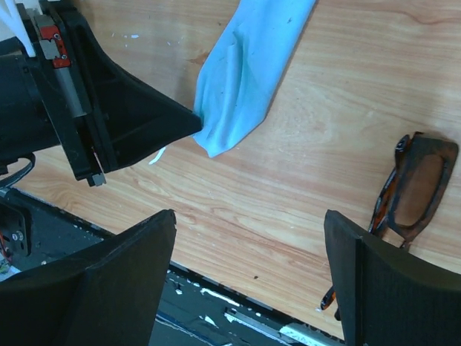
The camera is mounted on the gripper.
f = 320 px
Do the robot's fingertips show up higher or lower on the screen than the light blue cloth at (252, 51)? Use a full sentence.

In the photo, the robot's fingertips appear lower than the light blue cloth at (252, 51).

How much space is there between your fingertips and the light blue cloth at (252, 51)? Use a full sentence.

The light blue cloth at (252, 51) sits 0.142 meters from the gripper's fingertips.

